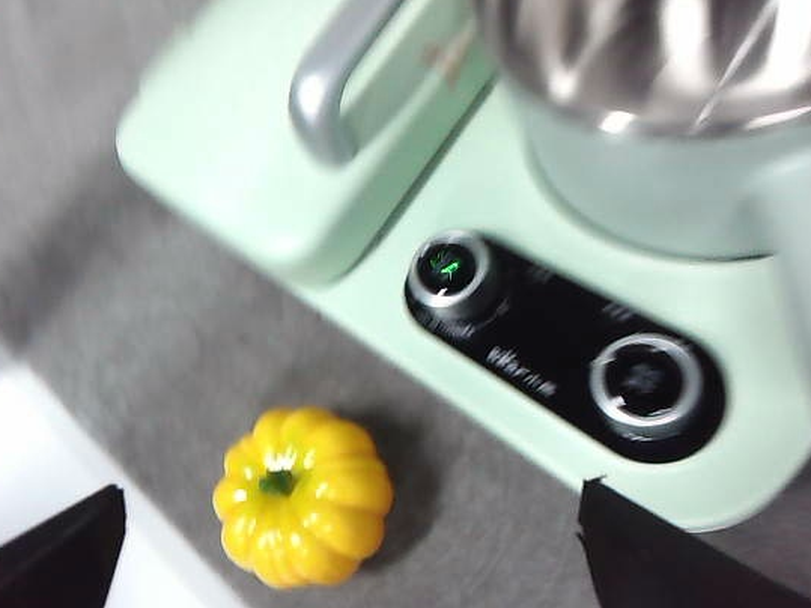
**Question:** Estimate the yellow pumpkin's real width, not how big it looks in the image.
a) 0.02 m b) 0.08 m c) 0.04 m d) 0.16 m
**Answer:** b

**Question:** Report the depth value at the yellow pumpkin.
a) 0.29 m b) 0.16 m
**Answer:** a

